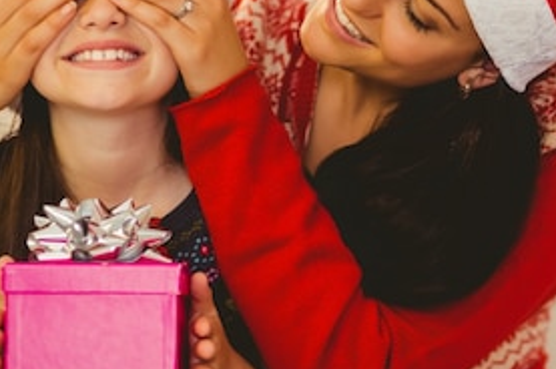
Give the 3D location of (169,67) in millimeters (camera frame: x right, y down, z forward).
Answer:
(-122, -133, 1396)

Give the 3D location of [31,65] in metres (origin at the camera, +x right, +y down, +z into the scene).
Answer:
(-0.27, -0.13, 1.36)

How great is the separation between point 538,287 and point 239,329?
1.26 ft

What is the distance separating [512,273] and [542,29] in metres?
0.31

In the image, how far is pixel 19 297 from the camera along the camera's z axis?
1.23m

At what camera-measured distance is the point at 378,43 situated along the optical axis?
5.00ft

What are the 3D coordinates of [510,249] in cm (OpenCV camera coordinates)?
(30, 8, 155)

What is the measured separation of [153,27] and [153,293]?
30 centimetres

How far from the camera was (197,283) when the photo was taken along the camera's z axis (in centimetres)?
128

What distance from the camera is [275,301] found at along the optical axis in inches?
54.4

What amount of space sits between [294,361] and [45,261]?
0.32 meters

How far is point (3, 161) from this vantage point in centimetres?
151

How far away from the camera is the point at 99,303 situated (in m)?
1.23

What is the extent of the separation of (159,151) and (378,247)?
11.8 inches

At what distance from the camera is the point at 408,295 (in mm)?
1532

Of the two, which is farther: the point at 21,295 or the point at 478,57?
the point at 478,57

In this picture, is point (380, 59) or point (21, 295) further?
point (380, 59)

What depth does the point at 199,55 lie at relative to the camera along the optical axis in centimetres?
135

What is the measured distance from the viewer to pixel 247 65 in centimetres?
141

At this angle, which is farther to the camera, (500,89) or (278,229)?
(500,89)

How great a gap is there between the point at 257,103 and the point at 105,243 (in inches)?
10.3
